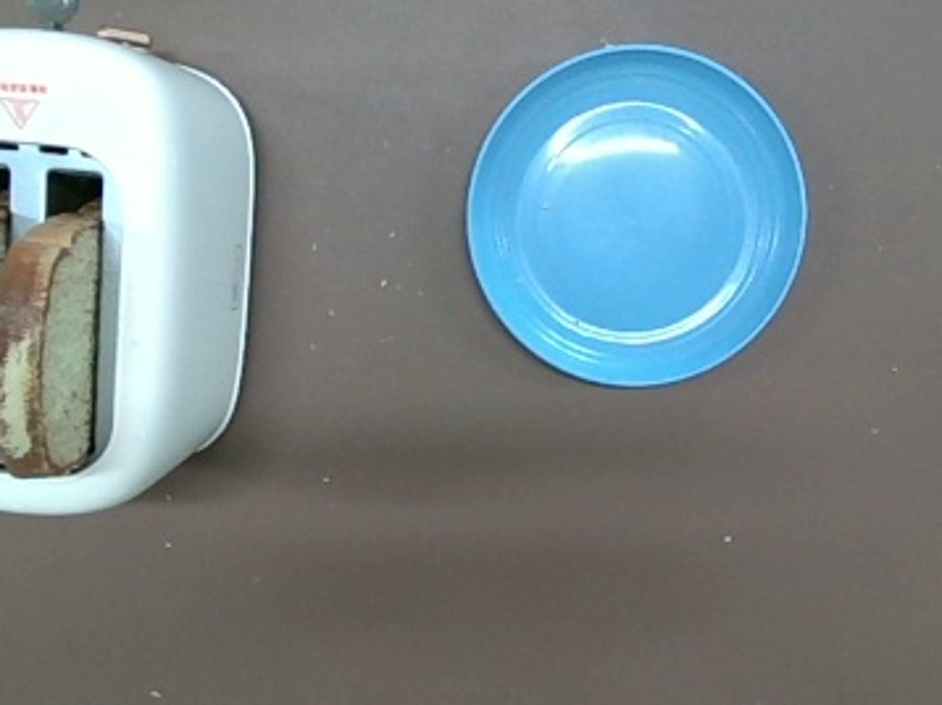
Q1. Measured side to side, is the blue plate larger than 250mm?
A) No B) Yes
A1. A

